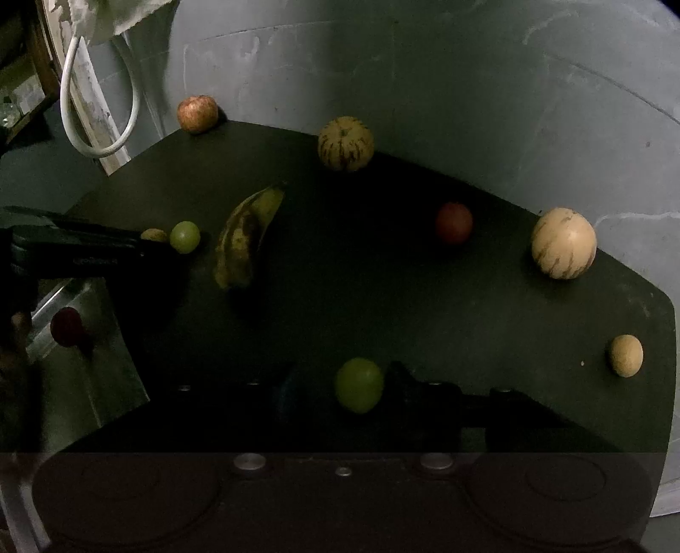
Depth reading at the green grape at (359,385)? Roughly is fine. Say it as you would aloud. One hundred fifty-two millimetres
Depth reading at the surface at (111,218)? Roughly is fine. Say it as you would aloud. Two hundred ninety-six millimetres
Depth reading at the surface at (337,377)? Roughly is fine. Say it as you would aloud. One hundred fifty-nine millimetres
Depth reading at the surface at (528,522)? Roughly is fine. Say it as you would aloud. Thirty-five millimetres
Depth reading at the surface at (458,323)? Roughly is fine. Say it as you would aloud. One hundred ninety-one millimetres
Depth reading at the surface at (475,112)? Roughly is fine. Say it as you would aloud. Two hundred twenty-five millimetres
